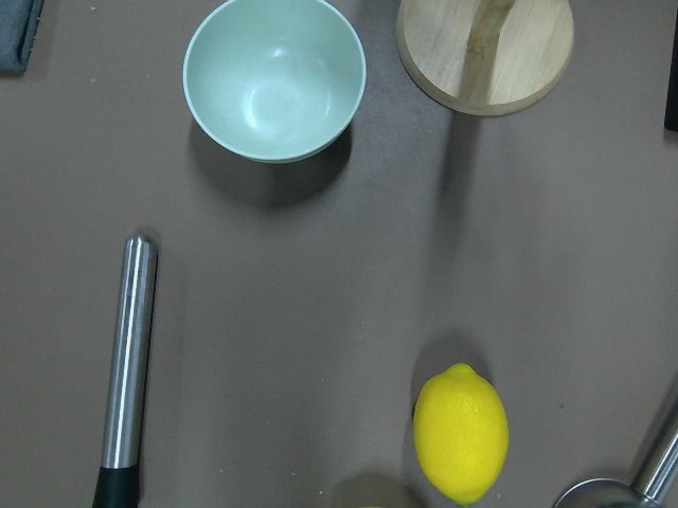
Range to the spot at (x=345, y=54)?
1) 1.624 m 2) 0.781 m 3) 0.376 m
3)
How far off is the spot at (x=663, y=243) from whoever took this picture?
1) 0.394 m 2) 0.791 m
1)
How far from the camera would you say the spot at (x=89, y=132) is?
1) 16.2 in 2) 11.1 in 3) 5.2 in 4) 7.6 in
1)
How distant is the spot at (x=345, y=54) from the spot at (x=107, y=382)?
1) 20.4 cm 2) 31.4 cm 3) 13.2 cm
2)
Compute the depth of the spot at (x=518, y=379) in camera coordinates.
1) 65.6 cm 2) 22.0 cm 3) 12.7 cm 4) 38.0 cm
4)
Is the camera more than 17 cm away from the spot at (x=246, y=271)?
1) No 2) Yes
2)
